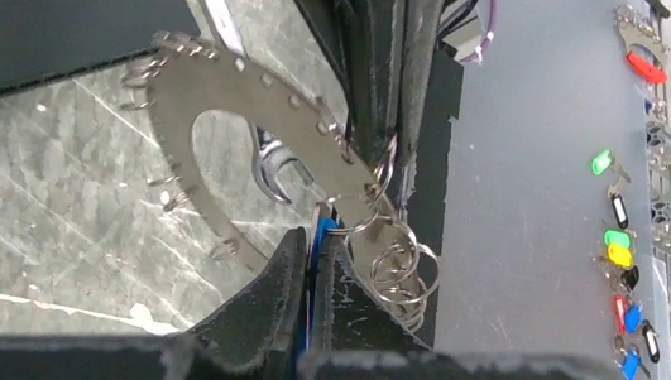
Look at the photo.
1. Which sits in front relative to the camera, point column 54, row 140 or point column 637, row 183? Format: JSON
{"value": "point column 54, row 140"}
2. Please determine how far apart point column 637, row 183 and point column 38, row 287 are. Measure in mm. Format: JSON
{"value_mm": 730}
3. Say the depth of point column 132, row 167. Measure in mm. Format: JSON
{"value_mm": 368}
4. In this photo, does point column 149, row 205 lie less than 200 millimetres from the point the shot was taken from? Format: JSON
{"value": false}
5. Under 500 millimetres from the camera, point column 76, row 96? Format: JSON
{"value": true}
